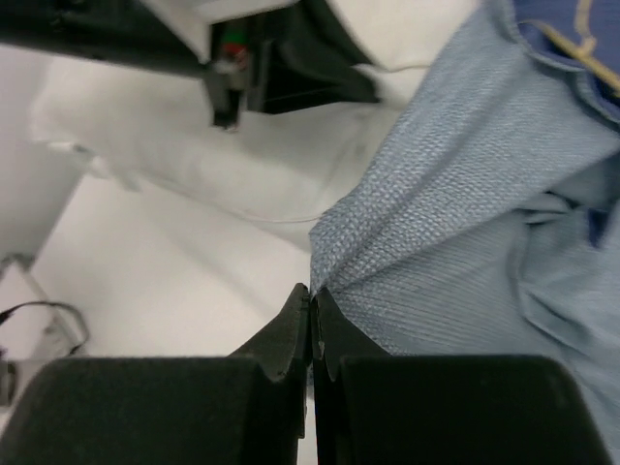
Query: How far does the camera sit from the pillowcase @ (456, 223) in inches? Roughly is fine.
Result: 6
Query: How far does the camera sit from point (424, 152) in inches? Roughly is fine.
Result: 6
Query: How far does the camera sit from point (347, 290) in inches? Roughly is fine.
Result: 6
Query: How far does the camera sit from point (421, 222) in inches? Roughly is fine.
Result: 6
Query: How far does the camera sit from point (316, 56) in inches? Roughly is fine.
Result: 7
